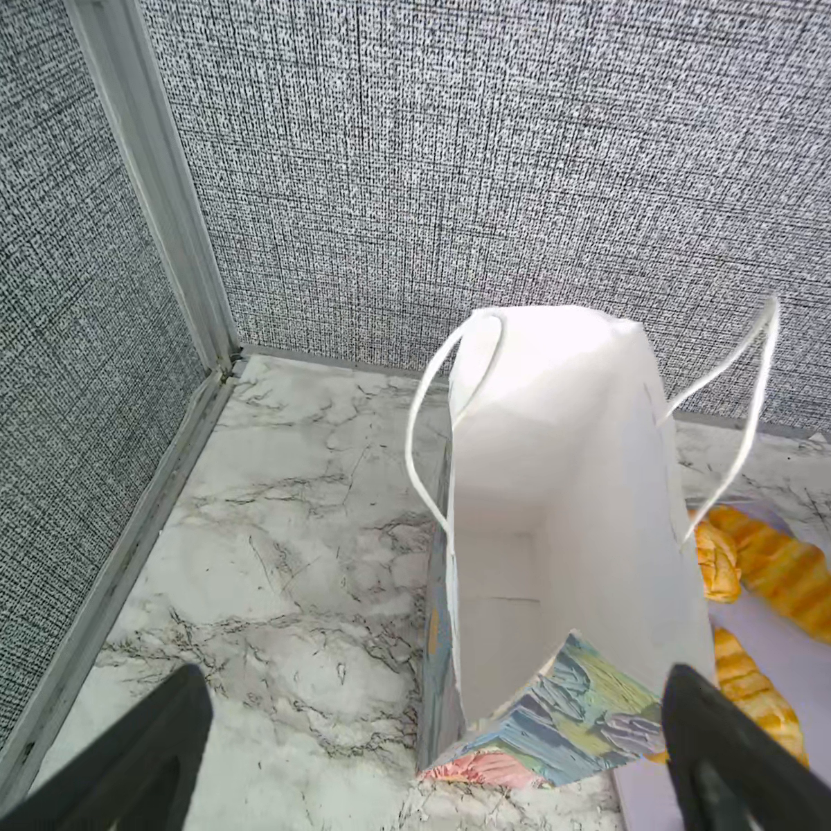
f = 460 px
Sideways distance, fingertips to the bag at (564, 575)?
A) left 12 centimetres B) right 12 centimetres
B
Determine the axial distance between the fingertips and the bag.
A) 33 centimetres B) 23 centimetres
B
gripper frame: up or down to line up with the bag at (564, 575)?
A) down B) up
A
